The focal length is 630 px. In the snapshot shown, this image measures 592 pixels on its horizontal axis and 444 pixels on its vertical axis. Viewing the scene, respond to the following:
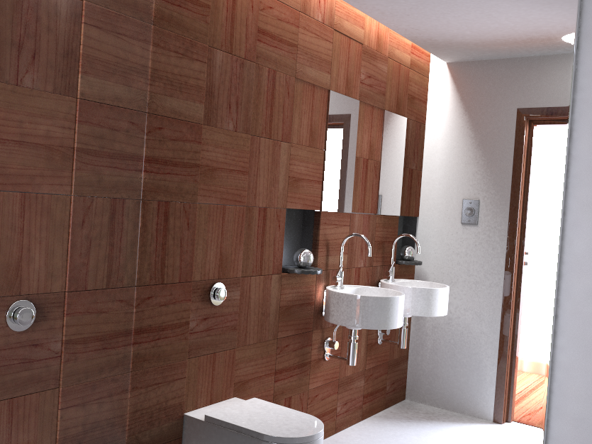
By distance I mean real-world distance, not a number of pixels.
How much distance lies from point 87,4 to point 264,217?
91cm

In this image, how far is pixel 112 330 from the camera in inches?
87.3

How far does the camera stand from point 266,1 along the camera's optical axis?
1978 millimetres

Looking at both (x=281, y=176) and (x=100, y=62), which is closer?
(x=281, y=176)

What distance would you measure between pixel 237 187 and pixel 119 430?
39.8 inches

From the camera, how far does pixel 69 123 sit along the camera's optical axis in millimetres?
2022

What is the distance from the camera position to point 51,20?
1.94m

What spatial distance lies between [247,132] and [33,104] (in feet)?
2.17

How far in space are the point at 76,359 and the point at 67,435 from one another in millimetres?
257

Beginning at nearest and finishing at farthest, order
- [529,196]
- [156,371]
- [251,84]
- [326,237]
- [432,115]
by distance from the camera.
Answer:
[529,196]
[432,115]
[326,237]
[251,84]
[156,371]

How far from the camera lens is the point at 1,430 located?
1902mm

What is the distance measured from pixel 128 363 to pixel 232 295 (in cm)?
56

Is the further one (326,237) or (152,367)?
(152,367)

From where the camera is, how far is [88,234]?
2.10m

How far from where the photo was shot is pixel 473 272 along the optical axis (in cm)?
159

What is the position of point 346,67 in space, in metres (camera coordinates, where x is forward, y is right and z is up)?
(1.81, 0.14, 0.44)

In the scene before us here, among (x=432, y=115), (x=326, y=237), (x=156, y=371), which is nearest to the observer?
(x=432, y=115)

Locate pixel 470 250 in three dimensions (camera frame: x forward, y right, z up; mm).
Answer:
(1592, 438, -70)

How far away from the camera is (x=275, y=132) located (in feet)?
6.39

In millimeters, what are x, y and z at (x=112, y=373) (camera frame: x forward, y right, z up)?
(2231, -655, -540)

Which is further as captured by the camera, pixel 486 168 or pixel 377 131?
pixel 377 131

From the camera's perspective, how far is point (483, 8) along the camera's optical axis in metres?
1.59

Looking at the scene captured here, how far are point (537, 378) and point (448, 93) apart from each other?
734mm
